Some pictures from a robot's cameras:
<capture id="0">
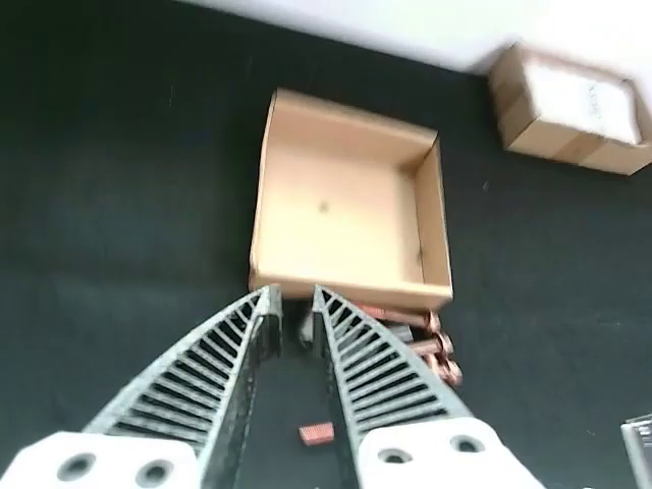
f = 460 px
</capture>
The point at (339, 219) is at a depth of 384 millimeters.
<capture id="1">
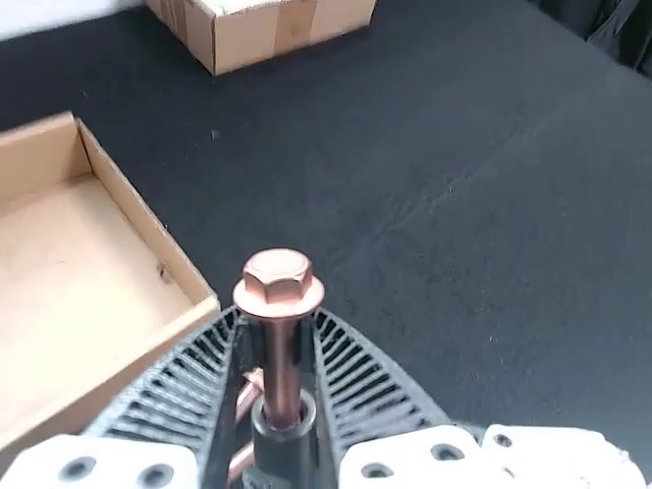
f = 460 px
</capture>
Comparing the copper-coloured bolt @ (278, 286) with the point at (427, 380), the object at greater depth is the point at (427, 380).
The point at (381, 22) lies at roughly 470 millimeters from the camera.
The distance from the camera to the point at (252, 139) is 343 millimeters.
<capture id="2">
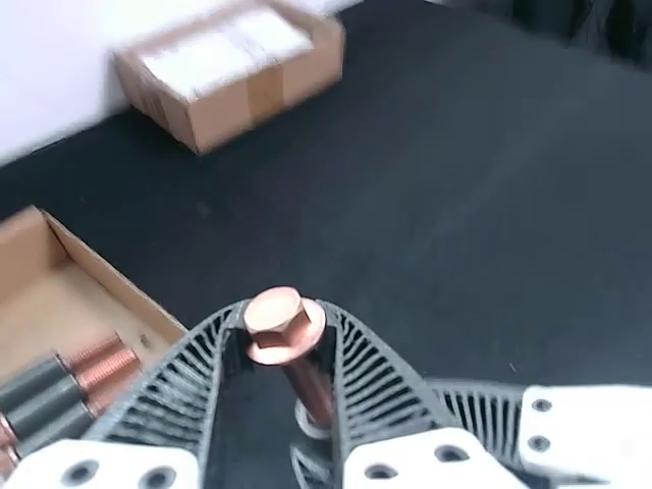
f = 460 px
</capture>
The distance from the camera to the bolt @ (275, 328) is 113 millimeters.
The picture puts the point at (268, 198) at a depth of 371 millimeters.
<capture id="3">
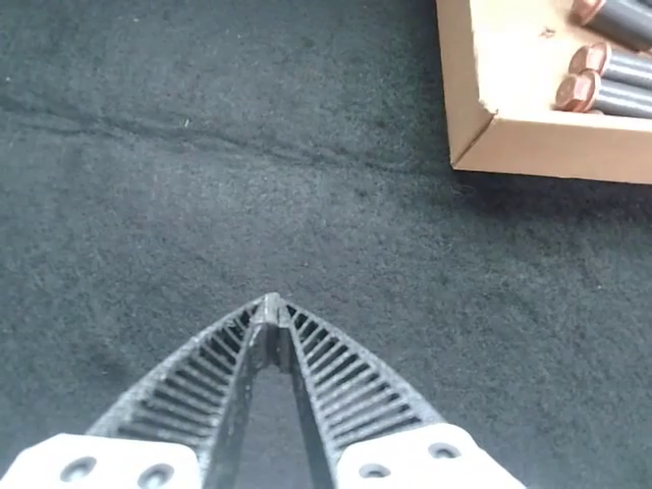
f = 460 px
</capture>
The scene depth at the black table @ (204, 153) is 185 millimeters.
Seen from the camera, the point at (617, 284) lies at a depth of 189 millimeters.
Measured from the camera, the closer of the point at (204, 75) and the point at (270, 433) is the point at (270, 433).
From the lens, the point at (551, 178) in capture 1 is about 379 millimeters away.
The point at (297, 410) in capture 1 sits 135 millimeters from the camera.
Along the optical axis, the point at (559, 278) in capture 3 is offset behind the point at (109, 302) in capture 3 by 27 millimeters.
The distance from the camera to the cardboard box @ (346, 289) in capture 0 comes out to 328 millimeters.
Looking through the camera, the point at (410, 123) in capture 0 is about 462 millimeters away.
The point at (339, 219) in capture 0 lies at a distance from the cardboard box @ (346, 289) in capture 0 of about 76 millimeters.
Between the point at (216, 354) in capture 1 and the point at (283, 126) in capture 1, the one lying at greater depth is the point at (283, 126) in capture 1.
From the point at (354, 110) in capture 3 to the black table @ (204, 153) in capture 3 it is 67 millimeters.
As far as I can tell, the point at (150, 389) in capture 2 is 94 millimeters from the camera.
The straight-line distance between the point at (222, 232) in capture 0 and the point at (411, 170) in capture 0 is 187 millimeters.
